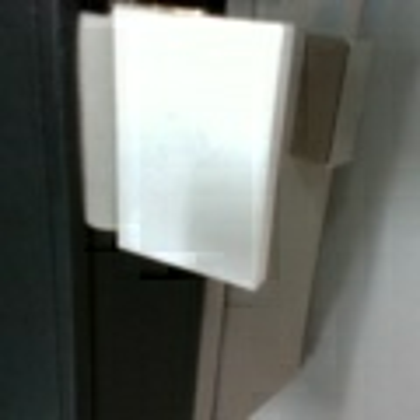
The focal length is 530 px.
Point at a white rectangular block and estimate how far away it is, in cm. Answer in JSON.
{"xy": [204, 106], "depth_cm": 8.6}
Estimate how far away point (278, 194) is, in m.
0.168
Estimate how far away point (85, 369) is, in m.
0.128
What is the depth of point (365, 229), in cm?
19.9
